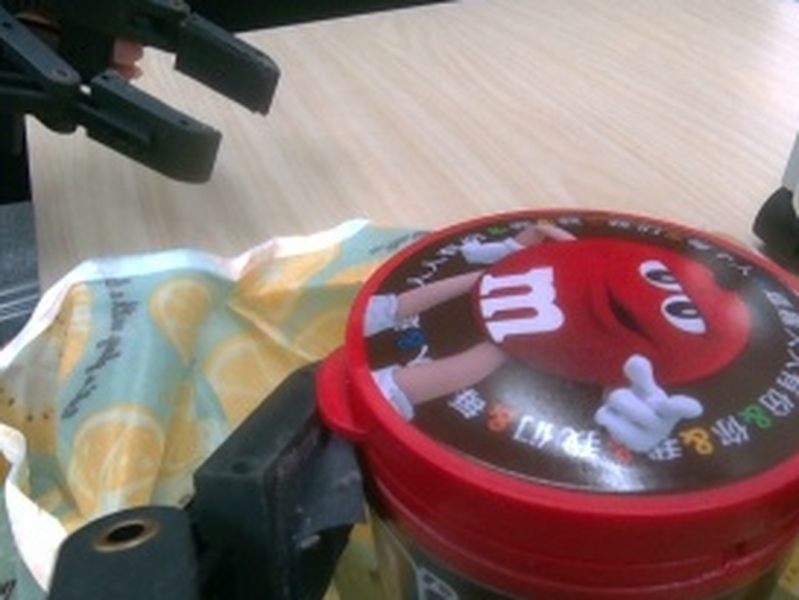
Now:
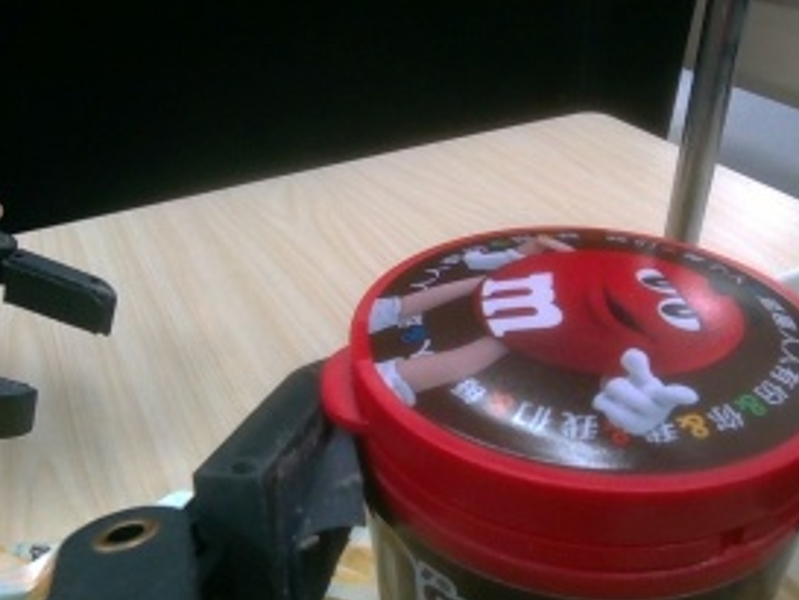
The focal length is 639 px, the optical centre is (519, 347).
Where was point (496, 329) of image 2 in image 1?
moved
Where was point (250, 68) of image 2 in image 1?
out of view
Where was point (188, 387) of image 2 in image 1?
[325, 179]
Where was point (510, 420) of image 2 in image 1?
moved
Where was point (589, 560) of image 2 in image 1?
on the gripper
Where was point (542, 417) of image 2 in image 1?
moved
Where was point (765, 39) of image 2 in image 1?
out of view
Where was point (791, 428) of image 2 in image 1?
on the gripper
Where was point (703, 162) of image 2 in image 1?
out of view
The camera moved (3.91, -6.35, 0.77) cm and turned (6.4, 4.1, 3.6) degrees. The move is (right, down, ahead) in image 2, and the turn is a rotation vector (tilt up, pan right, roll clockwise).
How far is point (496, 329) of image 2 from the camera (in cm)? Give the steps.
In image 1: it moved, so can't triangulate
Depth by eye ≈ 8.0 cm
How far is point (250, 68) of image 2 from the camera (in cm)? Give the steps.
In image 1: out of view, so can't triangulate
Depth by eye ≈ 74.8 cm
